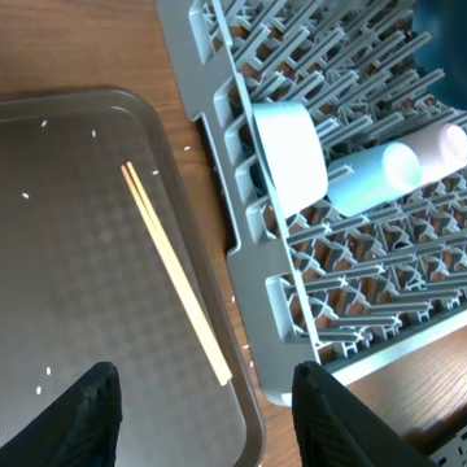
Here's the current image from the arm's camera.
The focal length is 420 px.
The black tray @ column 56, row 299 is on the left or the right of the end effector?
Left
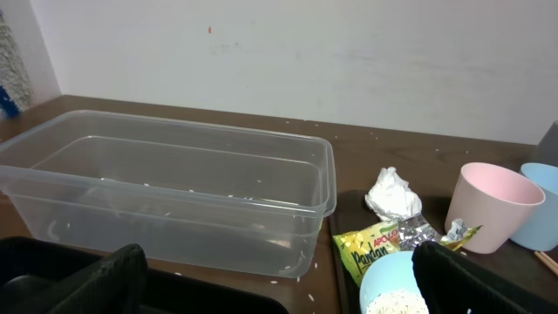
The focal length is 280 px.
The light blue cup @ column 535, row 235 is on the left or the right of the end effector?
Right
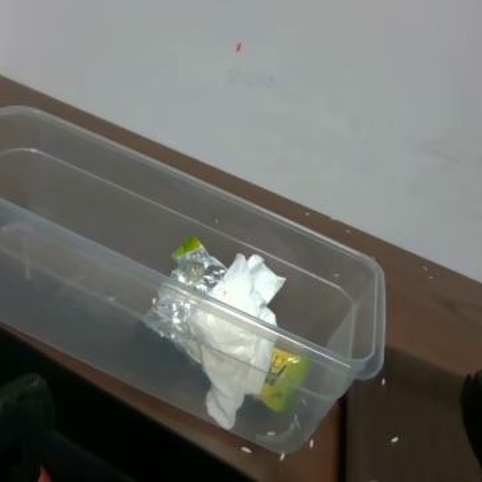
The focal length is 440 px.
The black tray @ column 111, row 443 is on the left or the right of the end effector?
Left
